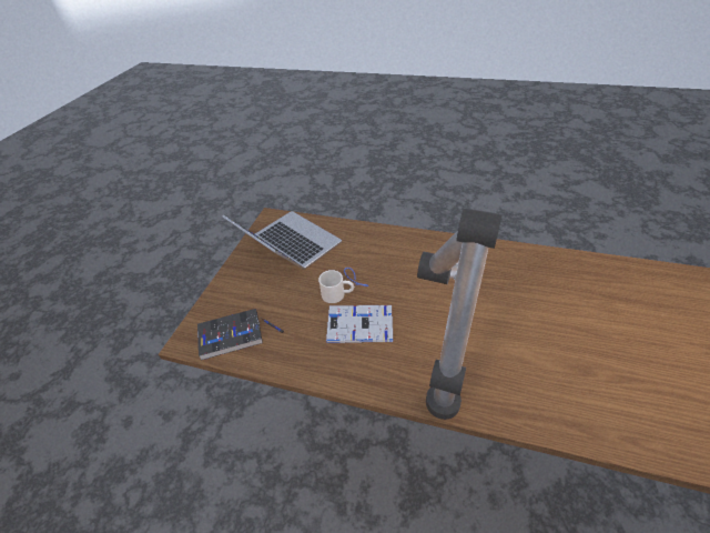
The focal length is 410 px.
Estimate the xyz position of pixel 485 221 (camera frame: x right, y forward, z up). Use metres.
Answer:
(0.252, 0.801, 0.087)

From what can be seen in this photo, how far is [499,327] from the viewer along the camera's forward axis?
1.287m

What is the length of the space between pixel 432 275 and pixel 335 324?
425 millimetres

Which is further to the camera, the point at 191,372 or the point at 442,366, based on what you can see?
the point at 191,372

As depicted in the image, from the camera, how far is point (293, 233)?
1.649 metres

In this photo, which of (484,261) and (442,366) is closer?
(484,261)

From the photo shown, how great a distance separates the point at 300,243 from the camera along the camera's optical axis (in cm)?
160.2

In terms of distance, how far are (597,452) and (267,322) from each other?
969mm

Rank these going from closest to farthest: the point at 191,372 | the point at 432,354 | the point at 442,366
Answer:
1. the point at 442,366
2. the point at 432,354
3. the point at 191,372

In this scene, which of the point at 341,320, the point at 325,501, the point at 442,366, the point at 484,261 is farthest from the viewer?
the point at 325,501

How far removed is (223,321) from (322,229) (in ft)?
1.790

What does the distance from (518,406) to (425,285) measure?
0.487 m

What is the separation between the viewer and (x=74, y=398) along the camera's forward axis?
218.3 cm

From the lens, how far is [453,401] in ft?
3.522

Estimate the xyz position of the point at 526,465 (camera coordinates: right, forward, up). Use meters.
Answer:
(0.754, 1.822, -0.876)

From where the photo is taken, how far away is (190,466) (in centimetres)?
189.7

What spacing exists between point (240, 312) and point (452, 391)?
2.376ft

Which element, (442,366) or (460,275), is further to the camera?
(442,366)

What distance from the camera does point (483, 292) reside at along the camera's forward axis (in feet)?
4.564

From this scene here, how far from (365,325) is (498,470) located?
105.4 cm

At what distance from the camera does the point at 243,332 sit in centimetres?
129.7

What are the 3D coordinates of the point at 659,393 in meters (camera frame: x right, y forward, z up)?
(0.812, 1.104, -0.339)

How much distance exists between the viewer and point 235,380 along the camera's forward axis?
2207mm
